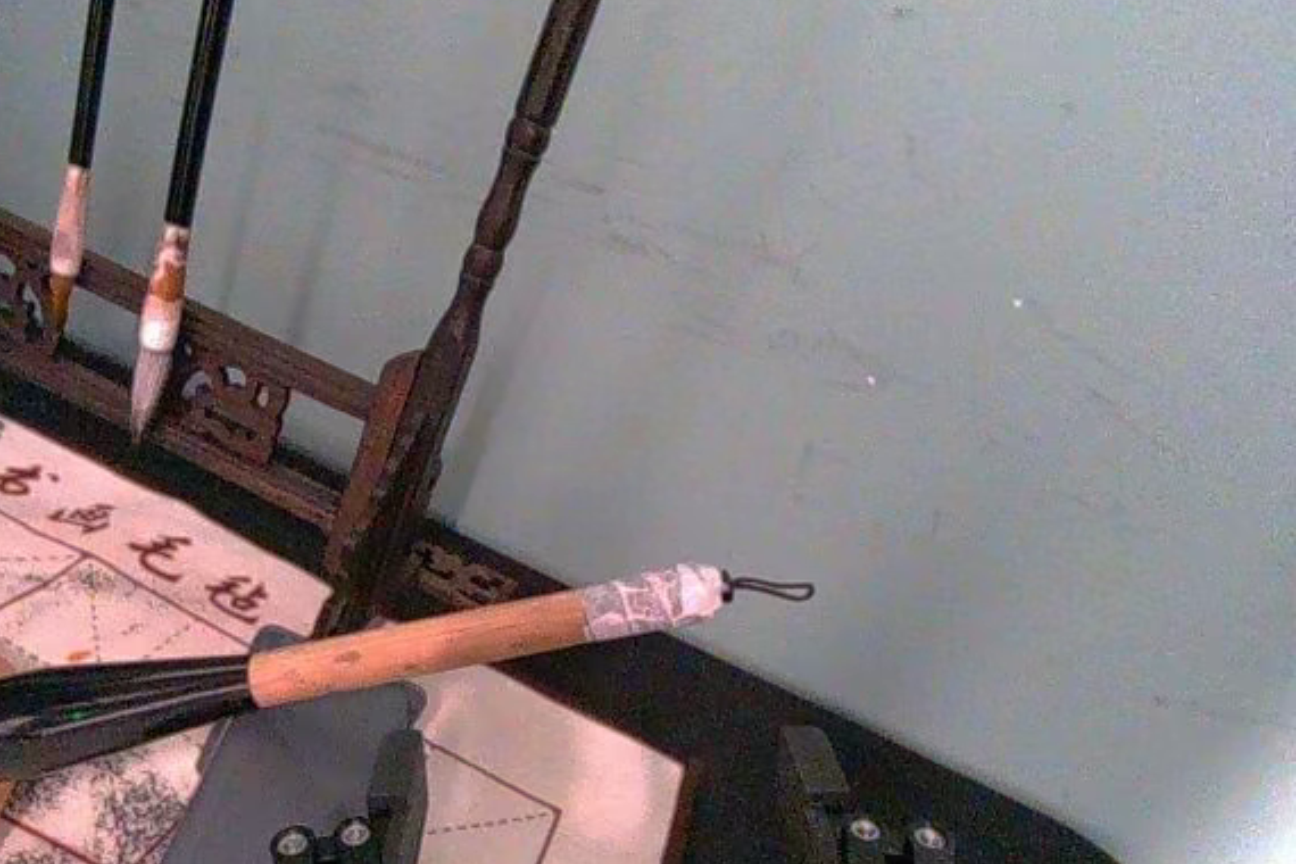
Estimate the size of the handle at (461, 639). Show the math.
Physical size: about 11.4 cm
Edge pixels: (251, 683), (723, 586)
Size in pixels = sqrt((723 - 251)^2 + (683 - 586)^2) = 482 px
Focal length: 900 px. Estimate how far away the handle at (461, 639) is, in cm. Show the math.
Depth = focal length * physical size / size in pixels = 900 * 11.4 / 482 = 21.3 cm
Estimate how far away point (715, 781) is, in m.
0.366
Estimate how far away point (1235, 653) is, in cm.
38.3
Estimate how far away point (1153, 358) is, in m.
0.351
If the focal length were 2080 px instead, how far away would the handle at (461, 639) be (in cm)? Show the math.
Depth = focal length * physical size / size in pixels = 2080 * 11.4 / 482 = 49.2 cm
